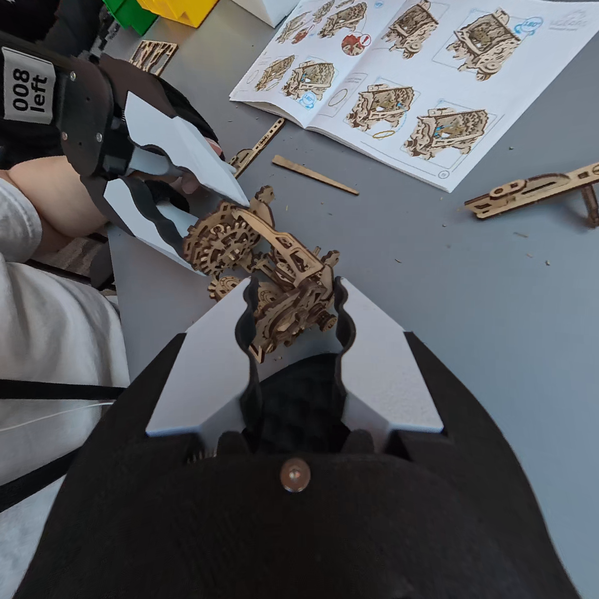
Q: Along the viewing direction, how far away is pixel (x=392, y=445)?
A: Depth: 6.3 centimetres.
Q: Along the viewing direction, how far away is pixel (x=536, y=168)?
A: Depth: 14.7 centimetres.
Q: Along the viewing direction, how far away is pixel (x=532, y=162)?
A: Depth: 14.8 centimetres.
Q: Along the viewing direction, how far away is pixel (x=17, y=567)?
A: Depth: 16.7 centimetres.
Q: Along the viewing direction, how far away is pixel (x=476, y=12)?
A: Depth: 18.6 centimetres.
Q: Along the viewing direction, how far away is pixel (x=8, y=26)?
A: Depth: 68.8 centimetres.
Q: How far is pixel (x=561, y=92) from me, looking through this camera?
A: It's roughly 15.1 centimetres from the lens.
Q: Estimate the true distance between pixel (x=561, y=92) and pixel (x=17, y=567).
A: Just about 45.9 centimetres.
